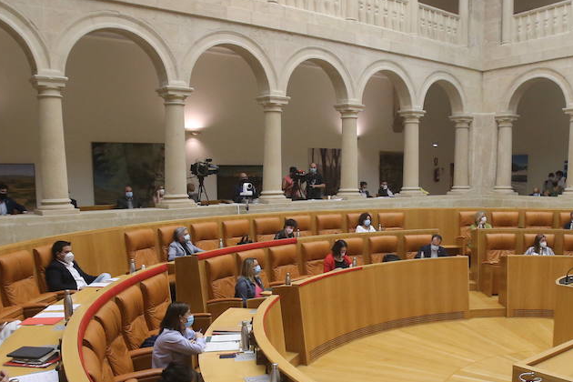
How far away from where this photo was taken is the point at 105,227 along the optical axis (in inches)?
376

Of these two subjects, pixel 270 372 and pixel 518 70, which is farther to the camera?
pixel 518 70

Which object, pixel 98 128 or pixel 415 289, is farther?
pixel 98 128

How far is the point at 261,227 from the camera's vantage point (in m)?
10.5

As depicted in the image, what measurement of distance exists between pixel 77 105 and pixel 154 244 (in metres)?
5.74

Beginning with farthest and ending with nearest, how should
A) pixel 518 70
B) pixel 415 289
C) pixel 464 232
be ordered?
pixel 518 70, pixel 464 232, pixel 415 289

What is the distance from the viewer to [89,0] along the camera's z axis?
9.93 metres

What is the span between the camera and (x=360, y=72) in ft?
44.1

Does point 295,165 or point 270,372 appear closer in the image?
point 270,372

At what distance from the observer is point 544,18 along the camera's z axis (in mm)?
14768

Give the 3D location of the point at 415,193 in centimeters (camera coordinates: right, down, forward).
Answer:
(341, 11, 1441)

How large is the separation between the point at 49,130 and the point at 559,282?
325 inches

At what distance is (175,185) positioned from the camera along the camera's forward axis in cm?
1095

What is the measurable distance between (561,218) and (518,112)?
9195 millimetres

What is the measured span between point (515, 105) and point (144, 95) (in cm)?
1005

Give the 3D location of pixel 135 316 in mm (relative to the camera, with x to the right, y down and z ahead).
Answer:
(-1460, 1238, 5404)

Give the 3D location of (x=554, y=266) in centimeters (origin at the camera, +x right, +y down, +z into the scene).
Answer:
(404, 116, 802)

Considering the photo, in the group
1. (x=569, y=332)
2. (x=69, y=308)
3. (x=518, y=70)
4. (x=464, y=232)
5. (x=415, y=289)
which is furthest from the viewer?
(x=518, y=70)

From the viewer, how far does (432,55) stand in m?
14.8

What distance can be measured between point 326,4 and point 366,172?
6.79 metres

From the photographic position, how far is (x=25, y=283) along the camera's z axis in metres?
6.82

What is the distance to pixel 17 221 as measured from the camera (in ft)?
29.8

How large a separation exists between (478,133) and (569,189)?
9.92 ft
